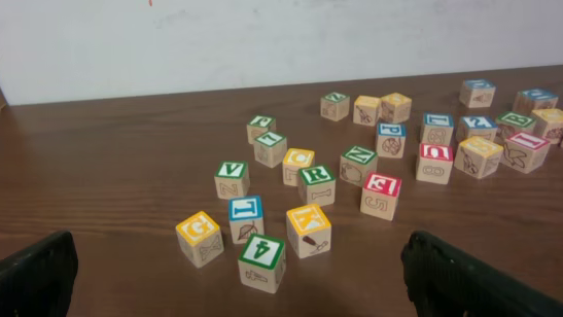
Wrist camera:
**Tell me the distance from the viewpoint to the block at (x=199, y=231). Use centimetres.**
The camera is 29.1 centimetres from the block at (x=199, y=231).

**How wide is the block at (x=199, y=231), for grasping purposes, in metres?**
0.038 metres

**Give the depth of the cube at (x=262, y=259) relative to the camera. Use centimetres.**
Roughly 25.9 centimetres.

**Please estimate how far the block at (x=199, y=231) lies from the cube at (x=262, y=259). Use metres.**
Just about 0.063 metres.

